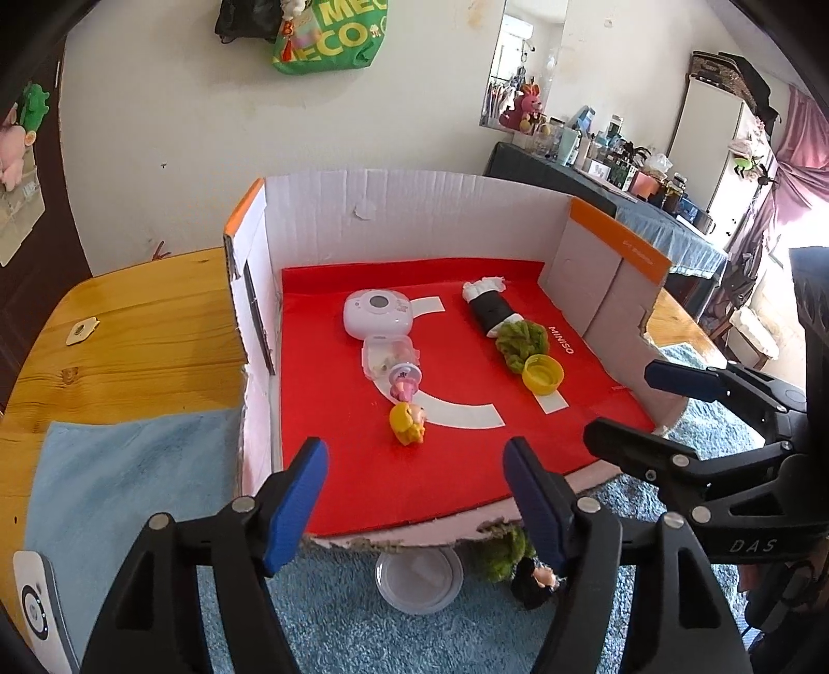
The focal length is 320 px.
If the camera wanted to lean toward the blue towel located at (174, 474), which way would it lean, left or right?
left

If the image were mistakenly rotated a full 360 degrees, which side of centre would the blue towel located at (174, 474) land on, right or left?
left

